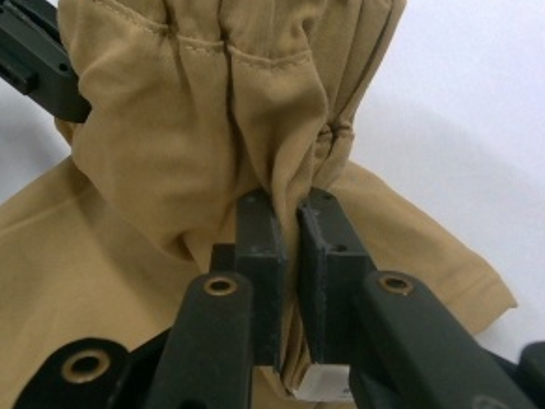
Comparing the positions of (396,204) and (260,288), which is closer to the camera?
(260,288)

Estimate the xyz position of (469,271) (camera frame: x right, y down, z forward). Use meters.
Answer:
(0.074, 0.025, 0.157)

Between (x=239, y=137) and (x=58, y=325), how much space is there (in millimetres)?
116

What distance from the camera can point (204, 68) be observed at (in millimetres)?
89

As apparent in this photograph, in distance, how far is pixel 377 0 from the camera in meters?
0.094

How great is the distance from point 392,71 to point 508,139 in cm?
7.6

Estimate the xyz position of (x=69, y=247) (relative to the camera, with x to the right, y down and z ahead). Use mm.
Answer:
(-90, 19, 173)

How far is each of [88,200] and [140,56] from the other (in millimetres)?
121

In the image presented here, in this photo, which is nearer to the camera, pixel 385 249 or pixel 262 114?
pixel 262 114

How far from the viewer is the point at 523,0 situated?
0.895ft

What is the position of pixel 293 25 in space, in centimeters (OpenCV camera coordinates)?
(0.4, -3.9, 8.7)

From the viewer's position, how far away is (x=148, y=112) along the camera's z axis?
96mm

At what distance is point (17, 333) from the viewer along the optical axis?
0.517 ft

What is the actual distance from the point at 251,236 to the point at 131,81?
46 mm

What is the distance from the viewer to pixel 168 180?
10.3 centimetres

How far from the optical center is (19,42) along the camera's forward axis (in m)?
0.124

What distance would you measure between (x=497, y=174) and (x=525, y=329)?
2.94 inches

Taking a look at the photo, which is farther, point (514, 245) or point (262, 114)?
point (514, 245)

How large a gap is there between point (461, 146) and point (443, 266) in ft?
0.258

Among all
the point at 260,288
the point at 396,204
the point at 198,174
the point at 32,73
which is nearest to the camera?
the point at 260,288

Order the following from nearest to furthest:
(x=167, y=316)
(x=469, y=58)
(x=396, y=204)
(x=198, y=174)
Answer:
(x=198, y=174)
(x=167, y=316)
(x=396, y=204)
(x=469, y=58)

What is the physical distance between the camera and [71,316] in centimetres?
15.7

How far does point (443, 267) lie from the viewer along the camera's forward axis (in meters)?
0.156
